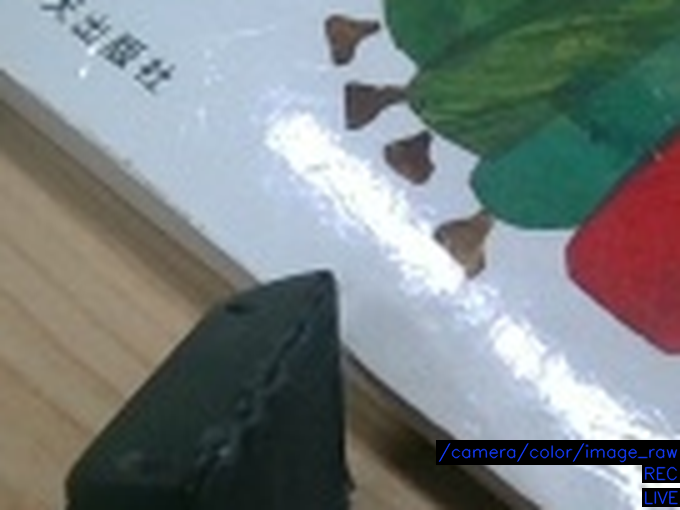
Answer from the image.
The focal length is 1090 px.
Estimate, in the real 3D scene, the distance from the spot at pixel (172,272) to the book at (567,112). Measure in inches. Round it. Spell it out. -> Two inches
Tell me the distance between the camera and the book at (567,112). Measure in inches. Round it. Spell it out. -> Four inches
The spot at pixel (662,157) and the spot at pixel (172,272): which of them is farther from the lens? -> The spot at pixel (172,272)
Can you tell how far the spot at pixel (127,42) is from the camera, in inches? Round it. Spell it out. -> Five inches
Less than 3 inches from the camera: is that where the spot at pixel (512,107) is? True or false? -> False
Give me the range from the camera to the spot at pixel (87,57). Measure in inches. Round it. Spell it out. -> Five inches
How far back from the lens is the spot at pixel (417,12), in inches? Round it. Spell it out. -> Four inches
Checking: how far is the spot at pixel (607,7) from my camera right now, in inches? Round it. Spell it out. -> Four inches
